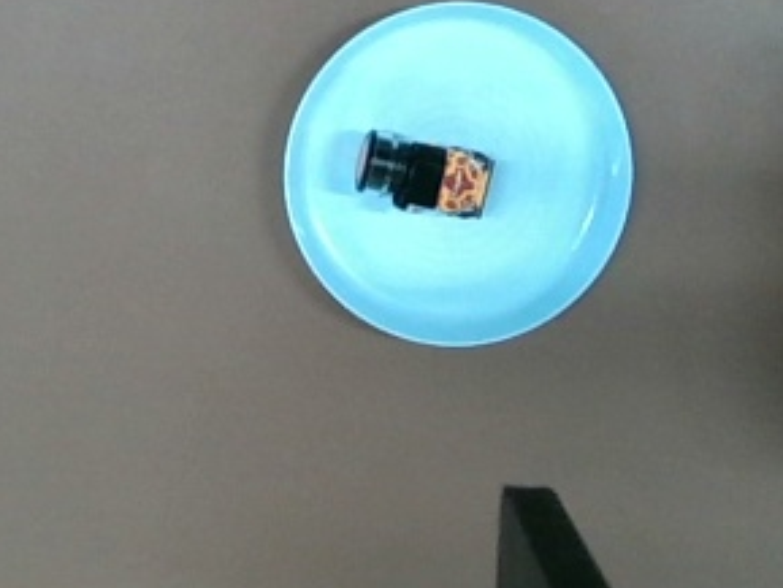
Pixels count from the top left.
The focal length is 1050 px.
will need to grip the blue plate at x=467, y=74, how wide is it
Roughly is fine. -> The blue plate at x=467, y=74: about 18 centimetres.
